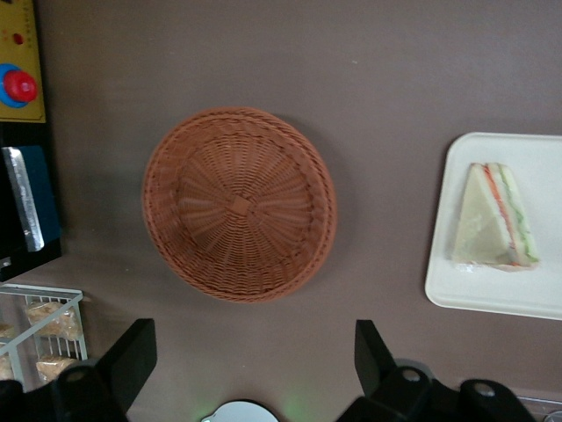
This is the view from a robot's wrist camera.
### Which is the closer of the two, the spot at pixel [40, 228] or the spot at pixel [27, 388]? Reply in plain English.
Of the two, the spot at pixel [40, 228] and the spot at pixel [27, 388], the one nearest the camera is the spot at pixel [40, 228].

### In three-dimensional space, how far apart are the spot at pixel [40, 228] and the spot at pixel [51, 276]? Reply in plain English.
distance from the spot at pixel [40, 228] to the spot at pixel [51, 276] is roughly 20.2 cm

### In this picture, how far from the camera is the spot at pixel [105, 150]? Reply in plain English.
The depth at the spot at pixel [105, 150] is 56.2 cm.

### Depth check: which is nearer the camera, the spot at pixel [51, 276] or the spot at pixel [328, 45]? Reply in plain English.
Comparing the spot at pixel [51, 276] and the spot at pixel [328, 45], the smaller distance from the camera belongs to the spot at pixel [328, 45].

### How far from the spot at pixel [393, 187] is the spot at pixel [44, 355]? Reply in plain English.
From the spot at pixel [44, 355] to the spot at pixel [393, 187] it is 74.3 cm.

